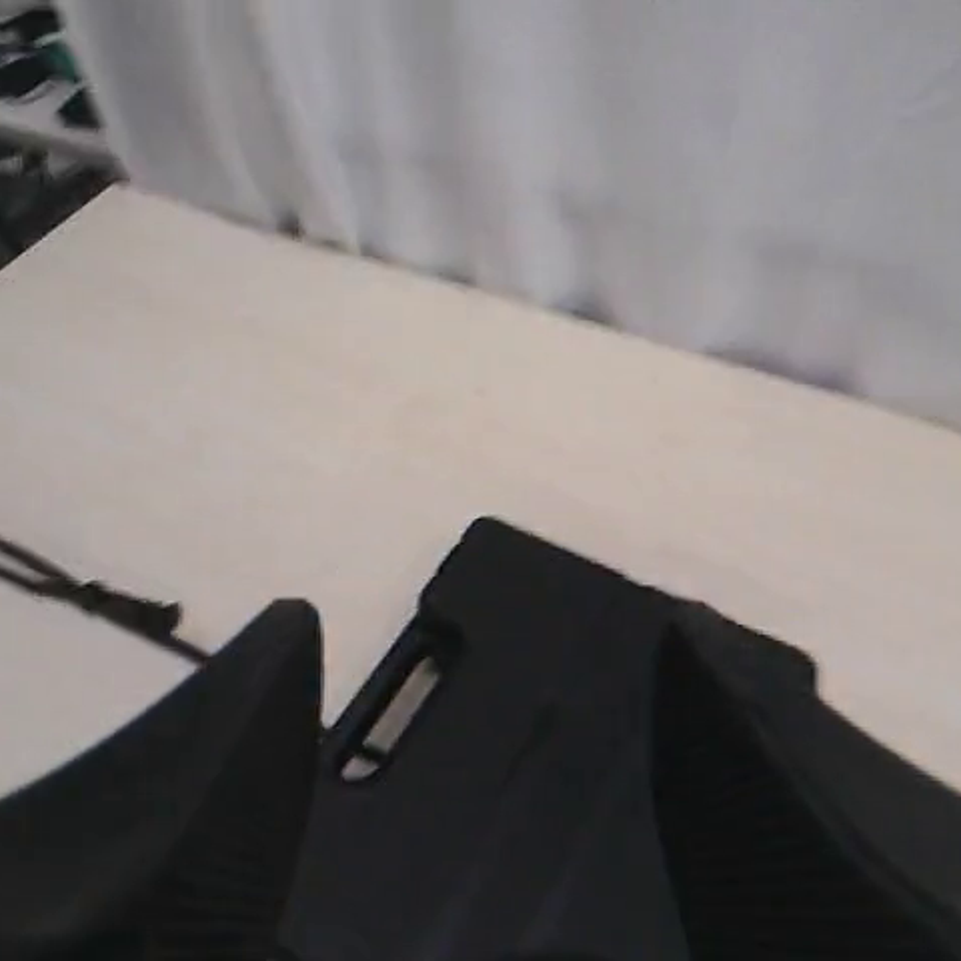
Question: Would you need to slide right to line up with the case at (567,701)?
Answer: Yes

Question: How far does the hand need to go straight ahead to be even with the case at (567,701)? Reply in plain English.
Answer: In the gripper's forward direction, the gap from the tips to the case at (567,701) measures 32.9 cm.

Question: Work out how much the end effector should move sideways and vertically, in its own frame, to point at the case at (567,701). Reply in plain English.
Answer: The alignment correction needed for the case at (567,701) in the gripper frame is 5.6 cm right and 23.0 cm down.

